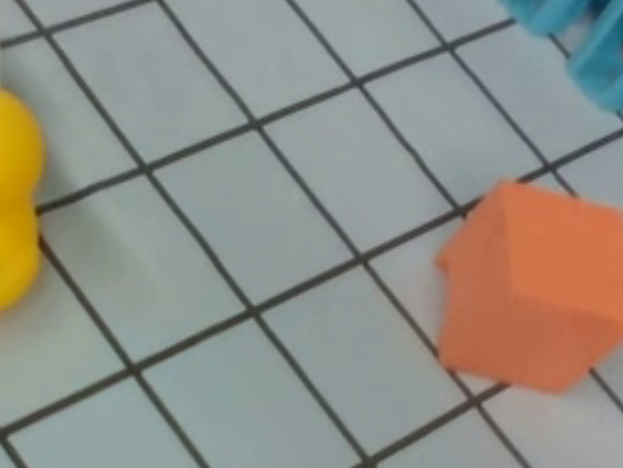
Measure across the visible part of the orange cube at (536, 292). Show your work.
True span ≈ 4.9 cm
Opposite edges: (514, 384), (561, 193)
Span in pixels = sqrt((561 - 514)^2 + (384 - 193)^2) = 197 px
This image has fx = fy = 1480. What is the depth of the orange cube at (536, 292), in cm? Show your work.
Depth = focal length * true span / span in pixels = 1480 * 4.9 / 197 = 36.8 cm
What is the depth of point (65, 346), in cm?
35.2
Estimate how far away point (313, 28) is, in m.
0.43
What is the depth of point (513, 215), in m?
0.37
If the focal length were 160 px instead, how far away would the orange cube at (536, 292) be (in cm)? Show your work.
Depth = focal length * true span / span in pixels = 160 * 4.9 / 197 = 4.0 cm
